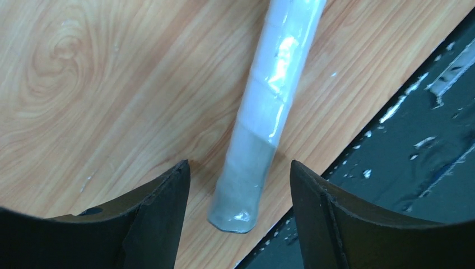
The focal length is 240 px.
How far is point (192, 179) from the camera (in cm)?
15.5
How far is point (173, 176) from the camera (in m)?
0.113
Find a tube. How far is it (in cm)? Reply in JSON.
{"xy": [292, 16], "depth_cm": 11.5}
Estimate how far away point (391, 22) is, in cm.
14.0
